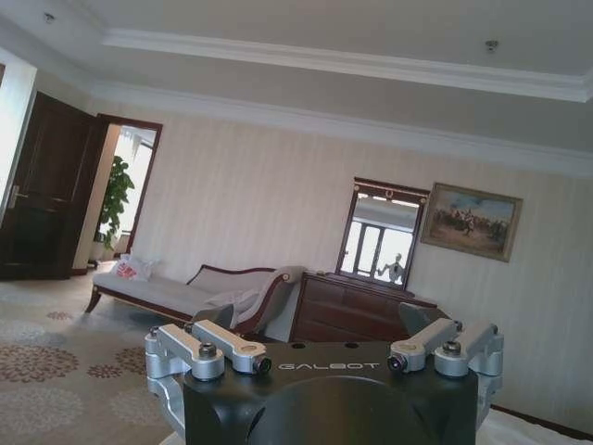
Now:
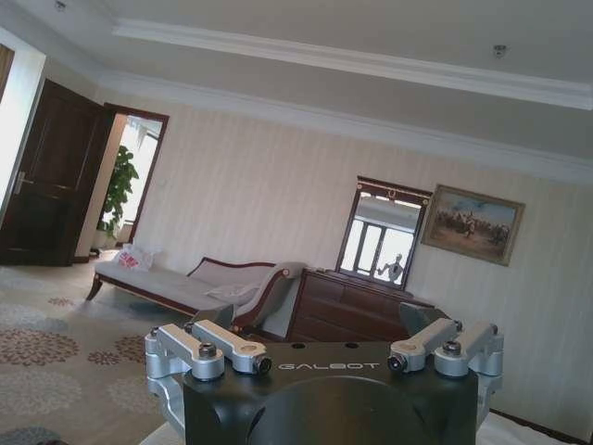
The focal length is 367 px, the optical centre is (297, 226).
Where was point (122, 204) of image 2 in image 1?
[119, 214]
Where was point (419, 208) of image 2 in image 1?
[417, 207]
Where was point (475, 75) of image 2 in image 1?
[468, 72]
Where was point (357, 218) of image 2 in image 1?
[355, 219]
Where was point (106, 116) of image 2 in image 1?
[99, 127]
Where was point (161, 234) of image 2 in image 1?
[159, 243]
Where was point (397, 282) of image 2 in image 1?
[398, 282]
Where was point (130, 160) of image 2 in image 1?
[125, 170]
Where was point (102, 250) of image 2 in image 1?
[100, 262]
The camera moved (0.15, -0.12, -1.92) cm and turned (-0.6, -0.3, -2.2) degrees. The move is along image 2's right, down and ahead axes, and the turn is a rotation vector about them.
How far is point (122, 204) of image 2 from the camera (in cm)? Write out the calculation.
Same point in image 1: (119, 214)
Lens distortion: small
With the camera's turn undone = (119, 214) rotated by (0.6, 0.3, 2.2) degrees = (122, 203)
Shift in y = 203 − 204 = -1 px, too small to triangulate
Depth ≈ 509.3 cm
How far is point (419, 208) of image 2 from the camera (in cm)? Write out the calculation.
Same point in image 1: (417, 207)
Lens distortion: small
With the camera's turn undone = (417, 207) rotated by (0.6, 0.3, 2.2) degrees = (420, 208)
Shift in x = 420 − 419 = 1 px, too small to triangulate
Depth ≈ 345.4 cm
